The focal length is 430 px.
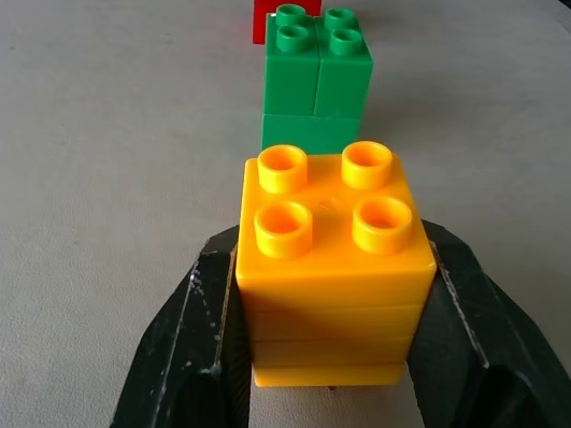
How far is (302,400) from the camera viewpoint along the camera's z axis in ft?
0.255

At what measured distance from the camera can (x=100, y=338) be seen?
0.093m

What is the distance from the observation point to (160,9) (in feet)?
0.708

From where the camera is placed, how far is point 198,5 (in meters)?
0.222

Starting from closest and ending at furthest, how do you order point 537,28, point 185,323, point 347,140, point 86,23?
point 185,323
point 347,140
point 86,23
point 537,28

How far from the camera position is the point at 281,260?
6.9 centimetres

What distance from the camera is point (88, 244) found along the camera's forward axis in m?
0.113

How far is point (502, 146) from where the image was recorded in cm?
15.7

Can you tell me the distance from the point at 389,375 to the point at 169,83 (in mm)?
139

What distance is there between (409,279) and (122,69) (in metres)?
0.155

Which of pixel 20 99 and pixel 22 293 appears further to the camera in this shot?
pixel 20 99

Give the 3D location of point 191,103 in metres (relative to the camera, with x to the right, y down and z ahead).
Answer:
(-0.036, -0.042, 0.161)

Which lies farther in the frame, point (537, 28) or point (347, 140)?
point (537, 28)

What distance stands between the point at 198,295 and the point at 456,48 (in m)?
0.199

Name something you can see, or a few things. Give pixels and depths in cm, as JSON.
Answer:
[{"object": "yellow cube", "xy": [331, 265], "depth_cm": 6.8}, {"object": "green cube", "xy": [313, 69], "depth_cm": 12.3}]

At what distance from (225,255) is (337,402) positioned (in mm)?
34

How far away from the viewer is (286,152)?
0.084 m

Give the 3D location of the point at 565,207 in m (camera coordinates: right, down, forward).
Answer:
(0.091, -0.002, 0.137)
